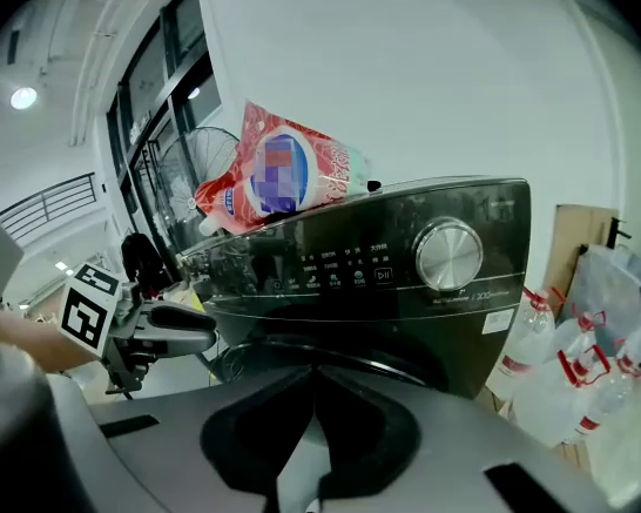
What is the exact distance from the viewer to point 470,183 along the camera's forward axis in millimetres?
127

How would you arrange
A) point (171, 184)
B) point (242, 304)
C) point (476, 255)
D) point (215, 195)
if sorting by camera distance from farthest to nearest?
point (171, 184) > point (242, 304) > point (215, 195) > point (476, 255)

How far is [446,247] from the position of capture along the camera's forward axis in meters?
0.14

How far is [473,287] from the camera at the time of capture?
5.85 inches

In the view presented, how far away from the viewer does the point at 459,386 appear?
194 millimetres

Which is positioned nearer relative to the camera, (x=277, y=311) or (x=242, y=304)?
(x=277, y=311)

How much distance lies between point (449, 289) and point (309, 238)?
0.15m

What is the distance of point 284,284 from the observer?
227 millimetres

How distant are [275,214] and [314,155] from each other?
0.312 ft

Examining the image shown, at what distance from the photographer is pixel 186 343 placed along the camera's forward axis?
0.16m

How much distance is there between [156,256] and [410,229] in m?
3.40

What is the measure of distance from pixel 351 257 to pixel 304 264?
0.185 feet

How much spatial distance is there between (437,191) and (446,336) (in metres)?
0.17

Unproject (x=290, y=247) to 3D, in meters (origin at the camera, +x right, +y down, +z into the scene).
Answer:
(-0.035, -0.011, 0.205)

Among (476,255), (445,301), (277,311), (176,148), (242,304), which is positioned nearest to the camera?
(476,255)

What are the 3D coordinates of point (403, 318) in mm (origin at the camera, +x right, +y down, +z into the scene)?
(97, 71, 187)

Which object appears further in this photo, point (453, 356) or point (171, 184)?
point (171, 184)

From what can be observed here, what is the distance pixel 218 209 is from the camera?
224mm

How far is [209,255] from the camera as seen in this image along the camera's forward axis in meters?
0.28

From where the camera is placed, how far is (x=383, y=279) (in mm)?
179

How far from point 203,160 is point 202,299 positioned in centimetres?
175.1

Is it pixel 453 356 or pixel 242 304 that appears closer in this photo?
pixel 453 356

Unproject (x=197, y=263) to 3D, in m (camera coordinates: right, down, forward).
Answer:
(-0.242, 0.009, 0.308)
